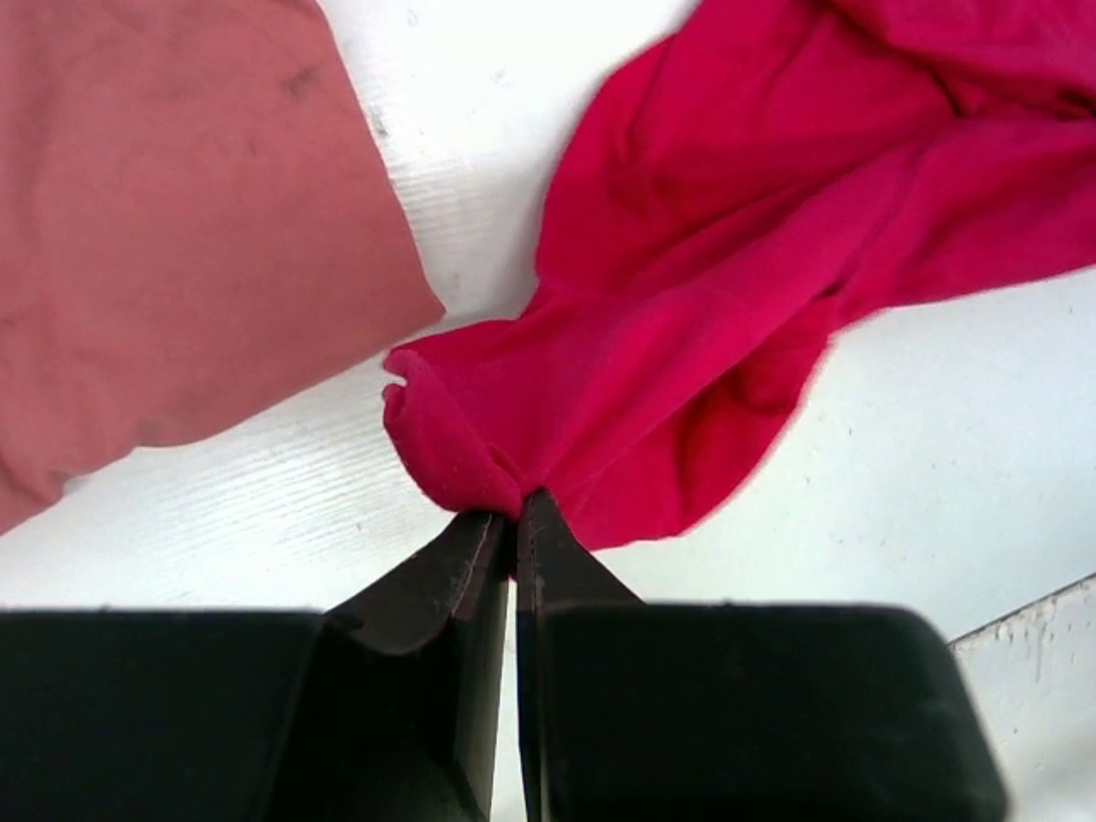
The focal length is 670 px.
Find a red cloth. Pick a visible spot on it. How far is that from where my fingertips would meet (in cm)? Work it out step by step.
Where the fingertips would meet: pixel (516, 498), depth ~ 14.9 cm
Red cloth: pixel (805, 166), depth ~ 33.8 cm
Forward = object depth - fingertip depth = 33.8 - 14.9 = 18.9 cm
Right of the fingertips ~ 14.0 cm
Down from the fingertips ~ -14.7 cm
Total distance = sqrt(forward**2 + right**2 + down**2) = sqrt(18.9**2 + 14.0**2 + (-14.7)**2) = 27.7 cm
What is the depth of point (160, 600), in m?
0.310
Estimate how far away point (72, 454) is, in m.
0.249
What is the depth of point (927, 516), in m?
0.444
